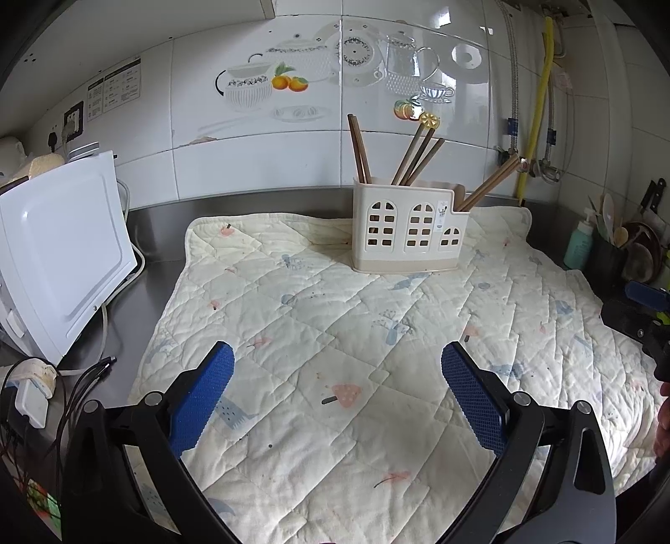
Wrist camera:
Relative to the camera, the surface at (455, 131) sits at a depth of 44.2 cm.
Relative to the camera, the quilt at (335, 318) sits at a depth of 31.5 cm.
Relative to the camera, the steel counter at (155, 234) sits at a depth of 45.1 cm.
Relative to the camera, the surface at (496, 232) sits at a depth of 52.9 cm.
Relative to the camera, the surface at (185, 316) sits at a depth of 30.4 cm.
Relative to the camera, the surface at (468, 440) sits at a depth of 16.6 cm.
